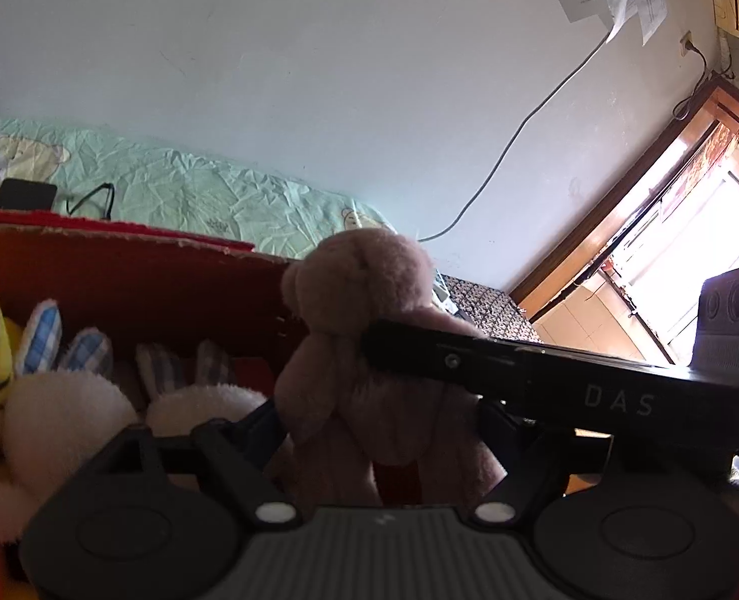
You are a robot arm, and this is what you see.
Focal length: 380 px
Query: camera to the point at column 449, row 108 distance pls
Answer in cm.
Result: 68.7
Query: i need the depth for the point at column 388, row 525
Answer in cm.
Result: 5.6
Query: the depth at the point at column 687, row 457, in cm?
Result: 6.5
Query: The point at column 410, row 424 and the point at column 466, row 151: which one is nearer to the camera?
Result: point at column 410, row 424
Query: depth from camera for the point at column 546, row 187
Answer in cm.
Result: 106.4
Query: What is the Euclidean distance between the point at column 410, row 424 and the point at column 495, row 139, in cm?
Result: 85.9
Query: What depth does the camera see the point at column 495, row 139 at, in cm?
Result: 81.3
